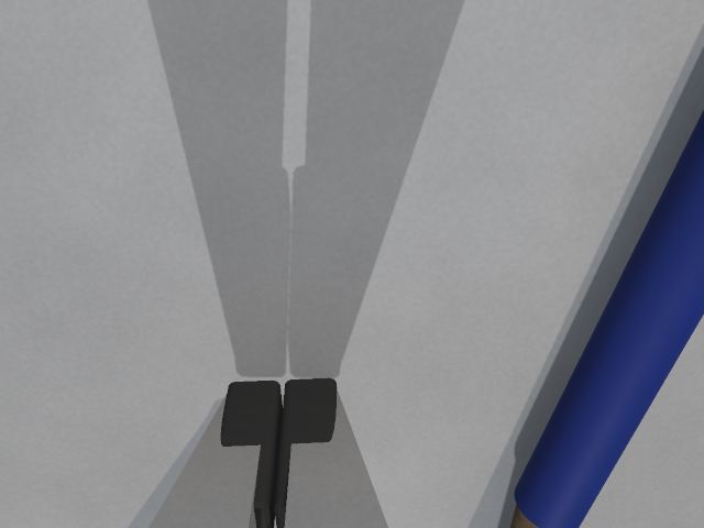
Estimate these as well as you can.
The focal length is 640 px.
**From the camera's point of view, is pixel (185, 373) or pixel (134, 68) farther away?
Options: pixel (185, 373) | pixel (134, 68)**
pixel (185, 373)

**From the camera's point of view, is pixel (580, 9) or pixel (242, 305) farther away?
Options: pixel (242, 305) | pixel (580, 9)**
pixel (242, 305)

**the depth at the marker at (623, 355)?
Options: 93 millimetres | 29 millimetres | 16 millimetres | 52 millimetres**
93 millimetres

